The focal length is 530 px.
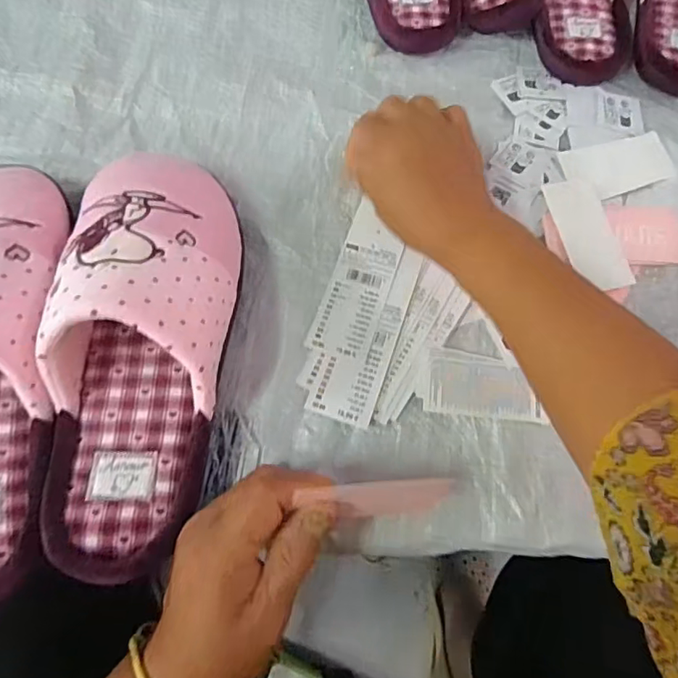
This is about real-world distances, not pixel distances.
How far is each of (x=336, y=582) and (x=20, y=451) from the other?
60.6cm

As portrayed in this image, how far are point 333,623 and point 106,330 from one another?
0.637 m

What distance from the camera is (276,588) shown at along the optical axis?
0.946 ft

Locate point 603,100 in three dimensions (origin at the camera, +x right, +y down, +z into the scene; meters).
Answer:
(0.234, -0.210, 0.434)

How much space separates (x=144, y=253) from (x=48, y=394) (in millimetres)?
97

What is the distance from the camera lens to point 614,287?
0.386 m

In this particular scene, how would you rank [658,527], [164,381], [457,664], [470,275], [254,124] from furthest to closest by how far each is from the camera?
[457,664] > [254,124] > [164,381] > [470,275] > [658,527]

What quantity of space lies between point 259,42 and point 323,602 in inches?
29.15

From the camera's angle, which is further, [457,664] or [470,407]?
[457,664]

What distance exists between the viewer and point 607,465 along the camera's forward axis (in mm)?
259

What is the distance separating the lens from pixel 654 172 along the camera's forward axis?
1.367ft

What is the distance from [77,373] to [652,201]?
446mm

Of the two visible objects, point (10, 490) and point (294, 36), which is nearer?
point (10, 490)

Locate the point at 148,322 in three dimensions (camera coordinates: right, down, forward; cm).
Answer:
(-10.1, -1.1, 29.9)

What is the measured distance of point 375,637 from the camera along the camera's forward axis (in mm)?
819

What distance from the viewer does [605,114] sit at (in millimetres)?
431

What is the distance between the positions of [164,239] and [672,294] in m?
0.370

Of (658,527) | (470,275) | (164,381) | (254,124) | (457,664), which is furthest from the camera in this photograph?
(457,664)

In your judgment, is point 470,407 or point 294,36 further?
point 294,36

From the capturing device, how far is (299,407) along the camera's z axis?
1.206 ft

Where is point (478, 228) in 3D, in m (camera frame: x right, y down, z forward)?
(0.082, -0.065, 0.300)

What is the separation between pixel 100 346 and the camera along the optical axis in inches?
13.80

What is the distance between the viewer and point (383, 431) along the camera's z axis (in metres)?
0.366
